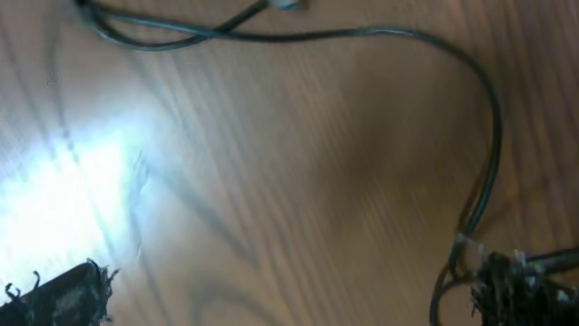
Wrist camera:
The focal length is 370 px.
1. Which is further off, the spot at pixel (198, 36) or the spot at pixel (80, 305)?
A. the spot at pixel (80, 305)
B. the spot at pixel (198, 36)
B
2. please estimate depth for the spot at pixel (563, 84)
A. 25.6 cm
B. 17.8 cm
A
3. what depth is the spot at pixel (577, 137) at
A. 69.5 cm
B. 26.3 cm
C. 113.2 cm
D. 42.7 cm
B
4. Estimate the true distance between the spot at pixel (577, 137) and the spot at pixel (233, 26).
A. 40.4 cm
B. 9.3 cm
C. 15.2 cm
D. 24.8 cm
D
5. Looking at this photo, what's the depth of the spot at pixel (233, 26)?
A. 10.9 cm
B. 5.1 cm
C. 23.5 cm
D. 2.4 cm
C
6. Does the gap between the lens and the spot at pixel (270, 70) exceed 10 cm?
A. No
B. Yes
B
7. Find the distance between the spot at pixel (506, 115) and the camera.
A. 4.6 cm
B. 14.5 cm
C. 8.2 cm
D. 25.7 cm
D
8. The spot at pixel (506, 115) to the spot at pixel (198, 36), how far?
A. 21.3 cm
B. 6.3 cm
C. 11.6 cm
D. 3.5 cm
A
